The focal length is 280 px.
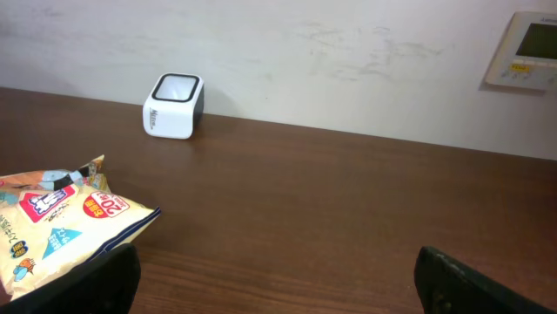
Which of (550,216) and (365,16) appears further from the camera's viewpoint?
(365,16)

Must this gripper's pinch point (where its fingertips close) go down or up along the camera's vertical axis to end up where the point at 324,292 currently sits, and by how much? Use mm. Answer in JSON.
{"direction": "down", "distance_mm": 99}

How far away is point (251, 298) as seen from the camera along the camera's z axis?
263 mm

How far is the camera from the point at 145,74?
2.031 feet

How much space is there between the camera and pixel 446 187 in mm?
470

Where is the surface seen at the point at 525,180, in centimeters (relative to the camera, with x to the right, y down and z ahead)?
(46.3, 4.5, 52.0)

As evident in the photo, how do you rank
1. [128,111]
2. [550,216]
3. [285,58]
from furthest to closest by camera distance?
[128,111] > [285,58] > [550,216]

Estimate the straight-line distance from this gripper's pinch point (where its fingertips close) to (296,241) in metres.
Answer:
0.25

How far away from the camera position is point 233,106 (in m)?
0.63

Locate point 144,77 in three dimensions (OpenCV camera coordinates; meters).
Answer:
(-0.290, -0.174, 0.622)

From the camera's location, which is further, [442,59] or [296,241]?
[442,59]

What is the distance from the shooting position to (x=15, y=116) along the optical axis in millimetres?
544

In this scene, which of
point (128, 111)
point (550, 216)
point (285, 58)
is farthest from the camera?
point (128, 111)

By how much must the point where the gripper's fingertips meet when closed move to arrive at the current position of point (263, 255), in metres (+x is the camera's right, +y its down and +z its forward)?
(-0.014, 0.074, 0.213)

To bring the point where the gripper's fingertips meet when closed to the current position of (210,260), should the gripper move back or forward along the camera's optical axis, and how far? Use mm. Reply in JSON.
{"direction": "forward", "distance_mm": 201}

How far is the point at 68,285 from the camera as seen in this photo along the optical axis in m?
0.07

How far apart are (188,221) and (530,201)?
53.6 cm

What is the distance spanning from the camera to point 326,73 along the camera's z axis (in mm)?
577

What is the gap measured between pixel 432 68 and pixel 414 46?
0.06 meters

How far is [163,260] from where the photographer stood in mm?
291

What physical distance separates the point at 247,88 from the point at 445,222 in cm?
43.9

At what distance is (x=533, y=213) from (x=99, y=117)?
79.0cm

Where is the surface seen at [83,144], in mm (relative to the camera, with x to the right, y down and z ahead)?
(-327, -20, 477)

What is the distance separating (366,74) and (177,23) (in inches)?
15.52

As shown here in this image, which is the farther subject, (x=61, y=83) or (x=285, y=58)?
(x=61, y=83)

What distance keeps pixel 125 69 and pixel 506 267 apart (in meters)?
0.74

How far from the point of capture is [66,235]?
0.822ft
